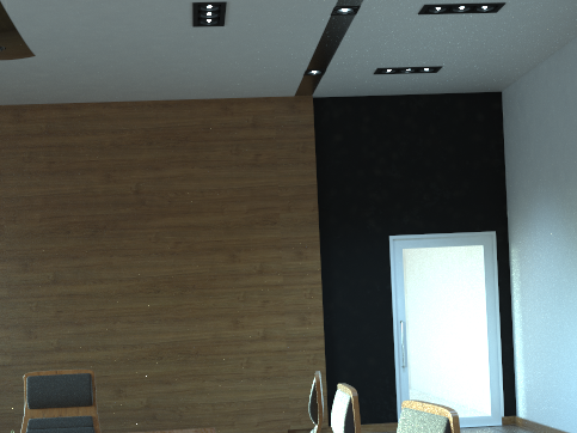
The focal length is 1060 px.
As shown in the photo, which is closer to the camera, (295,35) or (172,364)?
(295,35)

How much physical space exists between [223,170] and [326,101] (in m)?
1.38

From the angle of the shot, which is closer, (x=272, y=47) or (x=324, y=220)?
(x=272, y=47)

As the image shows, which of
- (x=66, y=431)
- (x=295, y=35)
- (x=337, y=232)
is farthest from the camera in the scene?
(x=337, y=232)

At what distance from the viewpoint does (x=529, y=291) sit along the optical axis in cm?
1113

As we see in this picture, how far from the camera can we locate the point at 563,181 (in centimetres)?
1008

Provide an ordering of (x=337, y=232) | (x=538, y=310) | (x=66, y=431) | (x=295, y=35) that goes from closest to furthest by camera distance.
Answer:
(x=66, y=431) → (x=295, y=35) → (x=538, y=310) → (x=337, y=232)

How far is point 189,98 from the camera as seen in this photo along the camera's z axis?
11.5 meters

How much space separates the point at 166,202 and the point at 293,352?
211 centimetres

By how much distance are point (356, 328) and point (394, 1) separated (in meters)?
4.36

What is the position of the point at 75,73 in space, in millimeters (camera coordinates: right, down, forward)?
(-2001, -1333, 10125)

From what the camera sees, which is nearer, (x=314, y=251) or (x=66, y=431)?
(x=66, y=431)

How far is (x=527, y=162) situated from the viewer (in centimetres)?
1114

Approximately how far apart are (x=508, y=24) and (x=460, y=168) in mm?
2935

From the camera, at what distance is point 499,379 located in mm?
11675

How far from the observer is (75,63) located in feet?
32.0

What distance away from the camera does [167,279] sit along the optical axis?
1137 centimetres

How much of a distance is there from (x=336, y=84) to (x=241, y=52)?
1800 millimetres

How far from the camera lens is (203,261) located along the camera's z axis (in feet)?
37.5

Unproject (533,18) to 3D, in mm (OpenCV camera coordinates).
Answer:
(2030, -1627, 8983)

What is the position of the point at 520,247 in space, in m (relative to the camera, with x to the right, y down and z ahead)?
(2.50, 0.33, 11.43)

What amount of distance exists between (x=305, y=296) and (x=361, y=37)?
3250 millimetres

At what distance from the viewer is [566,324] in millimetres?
10043
